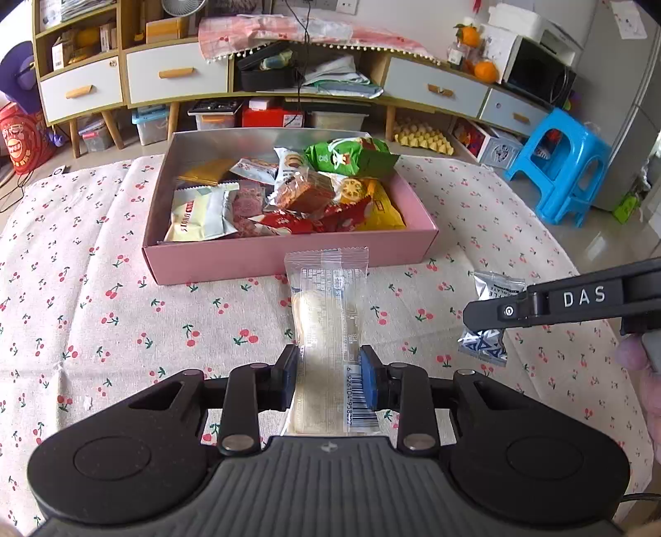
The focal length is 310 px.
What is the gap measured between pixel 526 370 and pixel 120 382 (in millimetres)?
334

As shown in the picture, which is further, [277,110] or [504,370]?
[277,110]

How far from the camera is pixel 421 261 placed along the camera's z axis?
0.962 feet

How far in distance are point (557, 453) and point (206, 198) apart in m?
0.270

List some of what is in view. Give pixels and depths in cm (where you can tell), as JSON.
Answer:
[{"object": "yellow pack", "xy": [382, 209], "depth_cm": 30.2}, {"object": "long clear packet", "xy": [329, 331]}, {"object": "brownish cake slice", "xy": [304, 192], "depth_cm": 23.5}, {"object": "gold sachet", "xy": [205, 172], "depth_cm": 27.2}, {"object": "pink box", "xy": [265, 256], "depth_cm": 23.1}, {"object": "green bag", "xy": [351, 155], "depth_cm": 28.2}]

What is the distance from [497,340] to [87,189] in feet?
1.481

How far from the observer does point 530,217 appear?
38.5 centimetres

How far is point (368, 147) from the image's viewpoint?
0.281 meters

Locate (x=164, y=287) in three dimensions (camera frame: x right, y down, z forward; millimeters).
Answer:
(-133, 6, 225)

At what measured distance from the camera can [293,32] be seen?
2.417 ft

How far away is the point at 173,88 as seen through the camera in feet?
2.551

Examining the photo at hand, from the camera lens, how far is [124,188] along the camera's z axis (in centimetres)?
29.4

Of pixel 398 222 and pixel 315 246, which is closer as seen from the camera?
pixel 315 246

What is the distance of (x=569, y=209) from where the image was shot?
3.237 feet

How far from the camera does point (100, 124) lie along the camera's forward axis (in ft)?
2.621

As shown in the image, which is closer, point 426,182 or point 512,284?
point 512,284

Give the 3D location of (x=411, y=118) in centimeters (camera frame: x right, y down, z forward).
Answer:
(39.5, -76.7, 127.2)

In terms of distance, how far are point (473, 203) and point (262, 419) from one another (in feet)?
1.252
